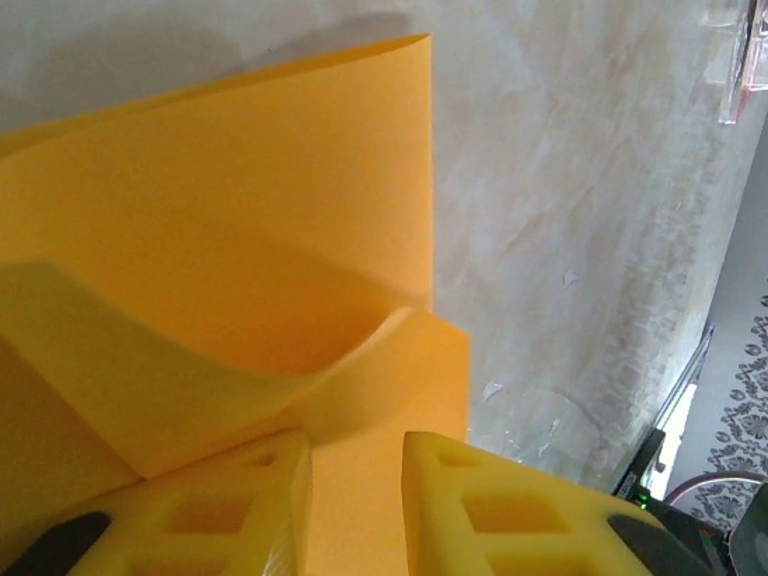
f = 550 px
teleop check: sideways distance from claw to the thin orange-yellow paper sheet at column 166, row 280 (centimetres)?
left by 2 cm
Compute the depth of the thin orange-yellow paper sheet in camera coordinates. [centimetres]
7 cm
